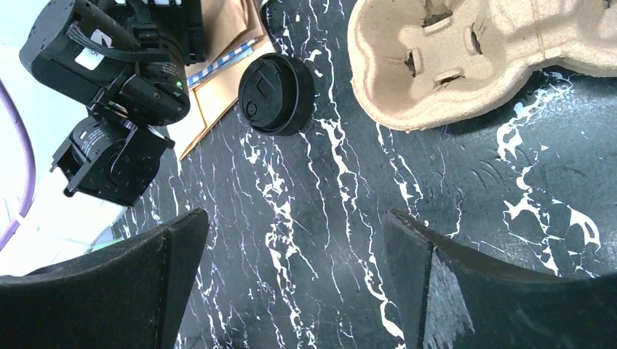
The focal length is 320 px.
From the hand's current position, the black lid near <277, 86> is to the left.
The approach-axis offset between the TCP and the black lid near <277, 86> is 8 in.
